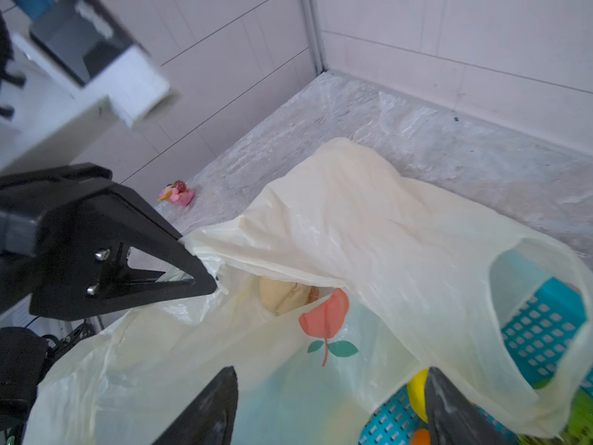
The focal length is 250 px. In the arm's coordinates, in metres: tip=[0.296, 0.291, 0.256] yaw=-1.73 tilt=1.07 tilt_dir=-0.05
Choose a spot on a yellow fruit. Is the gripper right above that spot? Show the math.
Yellow fruit: at (416, 394)
Where the gripper would land: (369, 405)
Gap right in the picture ≈ 0.050 m
Gap up in the picture ≈ 0.006 m
Picture right, in the arm's axes = (cos(yaw), sin(yaw)) = (cos(-1.73), sin(-1.73)) = (-0.159, -0.987)
Picture up, in the arm's axes = (-sin(yaw), cos(yaw)) = (0.987, -0.159)
Move = gap right × picture right + gap up × picture up = 0.050 × (-0.159, -0.987) + 0.006 × (0.987, -0.159) = (-0.002, -0.050) m
Goal = tip + move = (0.296, 0.291) + (-0.002, -0.050) = (0.294, 0.241) m
Distance to move = √((-0.002)² + (-0.050)²) = 0.050 m
Lined up (within 0.02 m)? 0.050 ≥ 0.02, so no
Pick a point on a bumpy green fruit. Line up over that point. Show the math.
Bumpy green fruit: at (589, 428)
Where the gripper would land: (369, 405)
Gap right in the picture ≈ 0.174 m
Gap up in the picture ≈ -0.019 m
Picture right, in the arm's axes = (cos(yaw), sin(yaw)) = (cos(-1.73), sin(-1.73)) = (-0.159, -0.987)
Picture up, in the arm's axes = (-sin(yaw), cos(yaw)) = (0.987, -0.159)
Move = gap right × picture right + gap up × picture up = 0.174 × (-0.159, -0.987) + (-0.019) × (0.987, -0.159) = (-0.046, -0.169) m
Goal = tip + move = (0.296, 0.291) + (-0.046, -0.169) = (0.250, 0.122) m
Distance to move = √((-0.046)² + (-0.169)²) = 0.175 m
Lined up already (within 0.02 m)? 0.175 ≥ 0.02, so no
